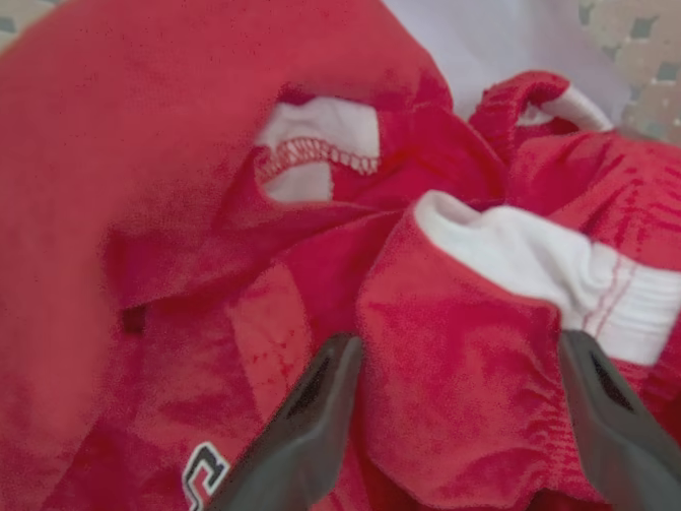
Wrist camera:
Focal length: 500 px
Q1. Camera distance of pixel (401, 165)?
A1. 13.3 cm

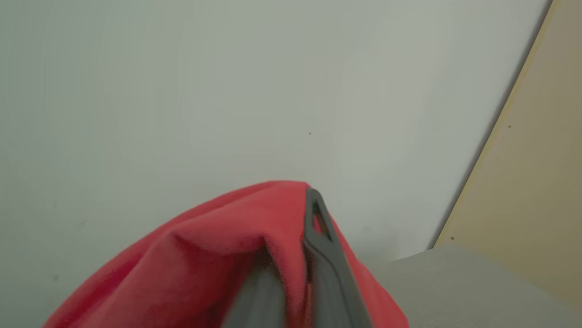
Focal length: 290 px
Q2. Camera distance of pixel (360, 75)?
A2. 55.4 cm

